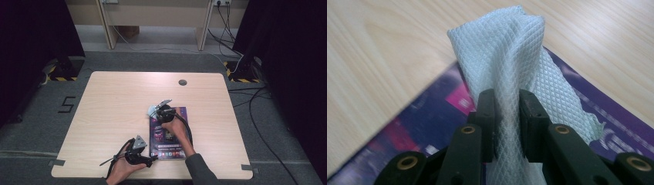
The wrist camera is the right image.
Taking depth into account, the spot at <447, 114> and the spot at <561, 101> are 75 millimeters apart.
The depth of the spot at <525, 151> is 75 millimeters.
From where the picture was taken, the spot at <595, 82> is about 137 millimeters away.
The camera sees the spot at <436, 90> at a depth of 126 millimeters.
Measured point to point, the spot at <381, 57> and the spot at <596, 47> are 184 millimeters apart.
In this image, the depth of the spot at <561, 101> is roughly 95 millimeters.
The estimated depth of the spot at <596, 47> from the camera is 149 millimeters.
